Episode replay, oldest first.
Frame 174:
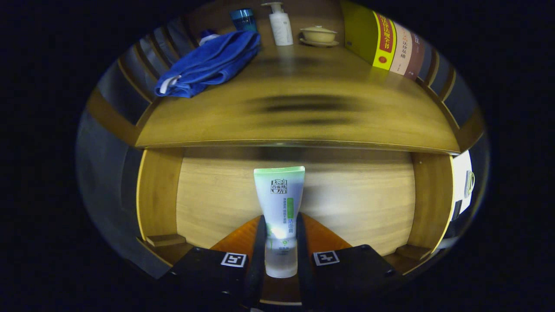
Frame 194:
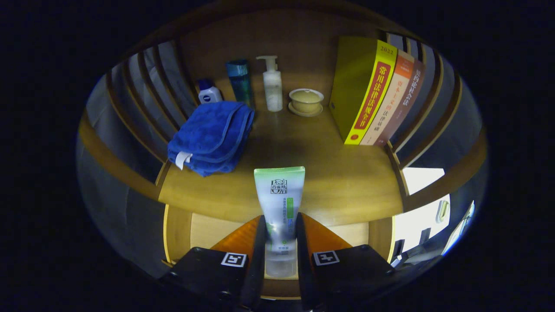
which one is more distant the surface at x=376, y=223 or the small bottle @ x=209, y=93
the small bottle @ x=209, y=93

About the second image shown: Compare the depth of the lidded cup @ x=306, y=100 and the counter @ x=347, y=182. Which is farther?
the lidded cup

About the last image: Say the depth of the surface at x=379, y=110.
19.1 centimetres

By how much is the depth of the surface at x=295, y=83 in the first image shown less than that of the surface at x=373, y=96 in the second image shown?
2.2 centimetres

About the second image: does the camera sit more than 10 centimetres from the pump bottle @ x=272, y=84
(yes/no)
yes

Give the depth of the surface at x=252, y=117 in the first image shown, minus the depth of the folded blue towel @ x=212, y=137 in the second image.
-10.0 centimetres

